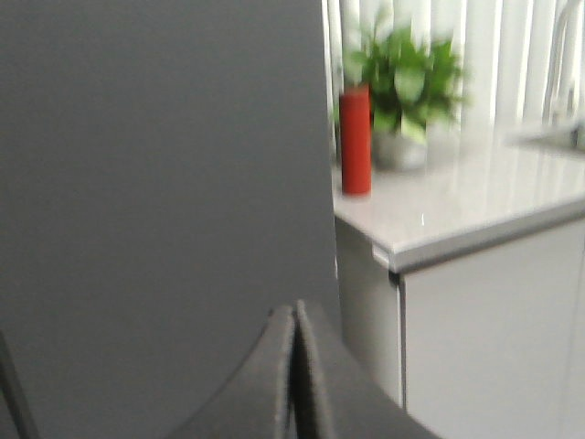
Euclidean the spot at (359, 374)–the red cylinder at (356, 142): 37.8in
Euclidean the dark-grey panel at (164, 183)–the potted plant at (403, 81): 28.9in
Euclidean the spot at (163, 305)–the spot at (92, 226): 5.1in
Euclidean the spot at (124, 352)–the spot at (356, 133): 26.4in
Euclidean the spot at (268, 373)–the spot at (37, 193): 18.4in
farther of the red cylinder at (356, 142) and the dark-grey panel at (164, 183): the red cylinder
